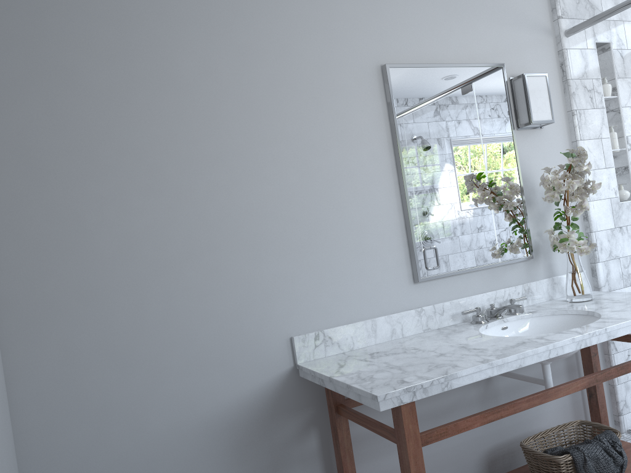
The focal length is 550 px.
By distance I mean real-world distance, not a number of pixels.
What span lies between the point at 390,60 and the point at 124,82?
1.16 metres

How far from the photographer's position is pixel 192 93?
208 cm

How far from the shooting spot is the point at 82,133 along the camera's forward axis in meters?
1.91

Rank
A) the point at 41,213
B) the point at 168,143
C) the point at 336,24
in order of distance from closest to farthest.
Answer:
the point at 41,213 < the point at 168,143 < the point at 336,24

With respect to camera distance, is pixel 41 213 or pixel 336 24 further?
pixel 336 24

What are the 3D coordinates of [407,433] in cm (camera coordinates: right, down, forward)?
(28, 60, 167)

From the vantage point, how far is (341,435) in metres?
2.13

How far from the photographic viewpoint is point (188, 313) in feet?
6.63

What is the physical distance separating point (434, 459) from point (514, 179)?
4.50 feet

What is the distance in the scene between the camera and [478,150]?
260cm

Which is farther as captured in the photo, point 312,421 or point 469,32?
point 469,32

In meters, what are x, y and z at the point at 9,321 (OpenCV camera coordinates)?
(-1.00, 0.28, 1.78)

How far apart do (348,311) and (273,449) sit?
616mm

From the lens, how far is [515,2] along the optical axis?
2.79m

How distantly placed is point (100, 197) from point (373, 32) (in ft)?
4.50

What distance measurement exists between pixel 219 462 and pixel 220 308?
569 mm

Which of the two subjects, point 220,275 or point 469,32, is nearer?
point 220,275

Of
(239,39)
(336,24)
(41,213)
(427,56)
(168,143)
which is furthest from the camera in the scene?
(427,56)

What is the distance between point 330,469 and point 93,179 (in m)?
1.45

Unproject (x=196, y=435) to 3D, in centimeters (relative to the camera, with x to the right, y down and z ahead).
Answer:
(-44, 73, 200)

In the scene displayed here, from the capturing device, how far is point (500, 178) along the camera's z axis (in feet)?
8.66

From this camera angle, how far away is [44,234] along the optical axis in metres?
1.84

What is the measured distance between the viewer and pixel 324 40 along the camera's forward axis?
2.33 metres
